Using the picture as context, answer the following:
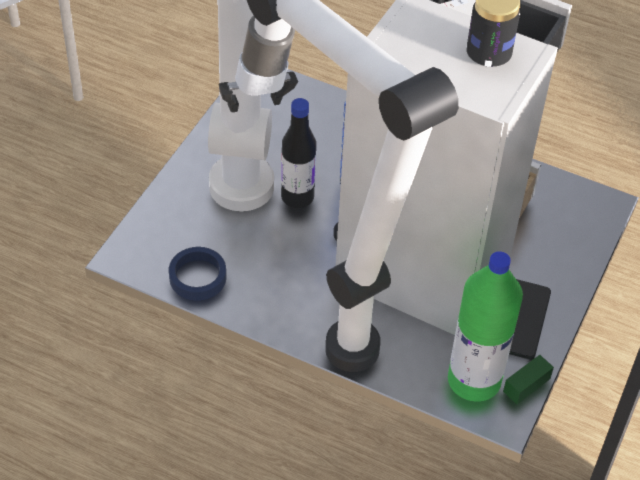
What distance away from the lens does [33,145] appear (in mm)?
3750

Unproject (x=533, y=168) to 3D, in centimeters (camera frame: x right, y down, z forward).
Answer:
(37.4, -12.5, 235.7)

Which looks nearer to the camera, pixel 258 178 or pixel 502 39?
pixel 502 39

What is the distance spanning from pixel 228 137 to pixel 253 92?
0.261 m

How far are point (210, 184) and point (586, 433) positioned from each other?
50.99 inches

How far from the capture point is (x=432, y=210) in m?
2.045

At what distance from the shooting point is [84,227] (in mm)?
3569

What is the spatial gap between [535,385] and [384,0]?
2253 millimetres

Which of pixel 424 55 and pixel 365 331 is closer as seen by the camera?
pixel 424 55

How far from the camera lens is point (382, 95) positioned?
1663mm

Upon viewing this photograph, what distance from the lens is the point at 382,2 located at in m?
4.177

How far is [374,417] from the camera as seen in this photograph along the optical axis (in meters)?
3.223

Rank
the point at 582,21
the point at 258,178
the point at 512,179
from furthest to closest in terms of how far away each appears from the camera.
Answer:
the point at 582,21 > the point at 258,178 > the point at 512,179

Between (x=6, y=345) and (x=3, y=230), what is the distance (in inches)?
14.67

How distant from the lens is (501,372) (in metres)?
2.120

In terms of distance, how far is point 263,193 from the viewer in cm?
238.2

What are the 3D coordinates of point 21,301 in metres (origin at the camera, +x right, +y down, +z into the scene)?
(-0.756, 0.156, 3.409)
